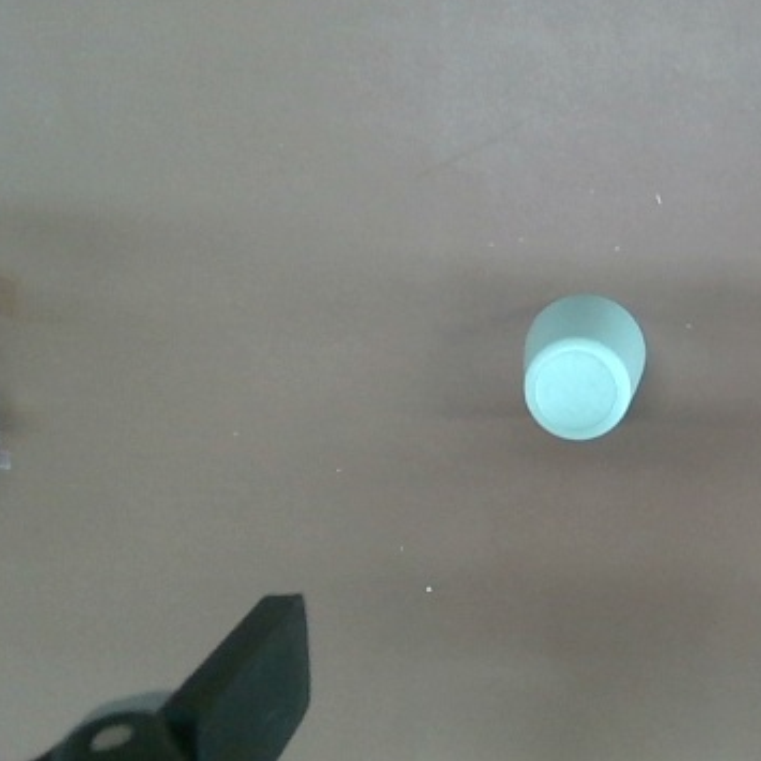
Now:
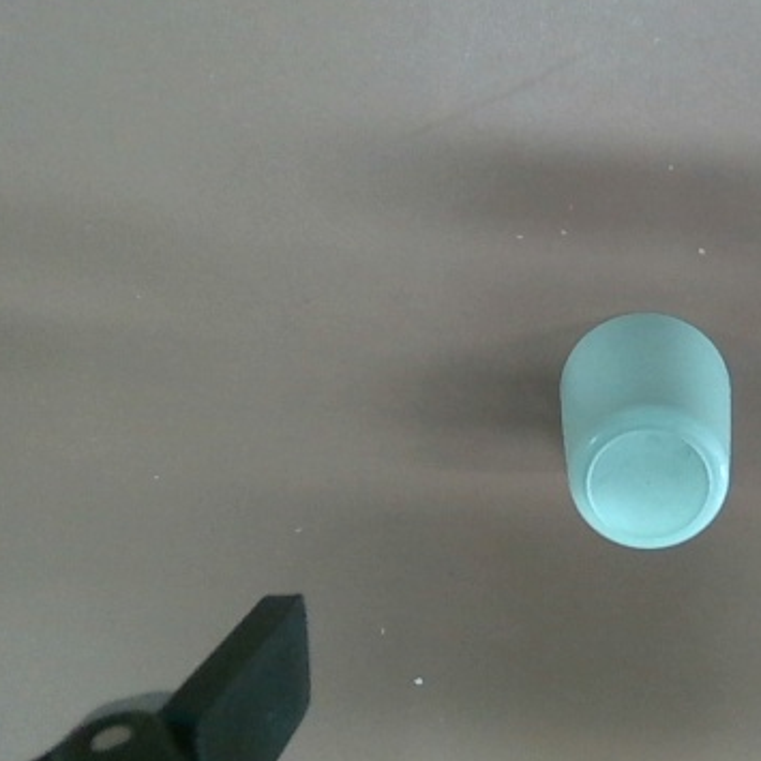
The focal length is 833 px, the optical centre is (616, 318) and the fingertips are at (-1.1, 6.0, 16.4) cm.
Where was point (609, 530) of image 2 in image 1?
[553, 426]
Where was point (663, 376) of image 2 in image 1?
[588, 322]
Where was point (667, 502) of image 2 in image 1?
[590, 404]
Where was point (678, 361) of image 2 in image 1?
[600, 314]
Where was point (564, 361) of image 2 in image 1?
[527, 331]
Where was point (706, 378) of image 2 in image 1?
[621, 330]
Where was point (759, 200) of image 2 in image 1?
[654, 212]
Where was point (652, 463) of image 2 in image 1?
[579, 376]
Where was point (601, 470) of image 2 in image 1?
[544, 381]
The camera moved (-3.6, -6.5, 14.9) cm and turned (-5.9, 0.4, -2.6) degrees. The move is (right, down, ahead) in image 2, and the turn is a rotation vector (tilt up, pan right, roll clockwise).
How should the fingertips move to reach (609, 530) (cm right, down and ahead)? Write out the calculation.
In image 1: (553, 426)
Lens distortion: small
With the camera's turn undone = (553, 426) rotated by (5.9, -0.4, 2.6) degrees = (545, 337)
Shift in y = 337 - 530 = -193 px
Pixels from centre = 337 - 318 = 19 px
Depth = (focal length * move down - pixels from centre * move ahead) / shift = (833 * (-6.5) - 19 * 14.9) / (-193) = (-5414.5 - 283.1) / (-193) = -5697.6 / (-193) = 29.5 cm
Right of the camera = (x - centre x) * depth / focal length = (609 - 616) * 29.5 / 833 = -0.2 cm
Down from the camera = (y - centre y) * depth / focal length = (530 - 318) * 29.5 / 833 = 7.5 cm
From the fingertips = (right, down, depth) - fingertips = (-0.2, 7.5, 29.5) - (-1.1, 6.0, 16.4) = (0.9, 1.5, 13.1) cm
Between the fingers? no
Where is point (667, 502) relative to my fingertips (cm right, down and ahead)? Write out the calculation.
In image 1: (590, 404)
Lens distortion: small
With the camera's turn undone = (590, 404) rotated by (5.9, -0.4, 2.6) degrees = (582, 317)
Shift in y = 317 - 502 = -185 px
Pixels from centre = 317 - 318 = -1 px
Depth = (focal length * move down - pixels from centre * move ahead) / shift = (833 * (-6.5) - (-1) * 14.9) / (-185) = (-5414.5 - (-14.9)) / (-185) = -5399.6 / (-185) = 29.2 cm
Right of the camera = (x - centre x) * depth / focal length = (667 - 616) * 29.2 / 833 = 1.8 cm
Down from the camera = (y - centre y) * depth / focal length = (502 - 318) * 29.2 / 833 = 6.4 cm
From the fingertips = (right, down, depth) - fingertips = (1.8, 6.4, 29.2) - (-1.1, 6.0, 16.4) = (2.9, 0.4, 12.8) cm
Between the fingers? no
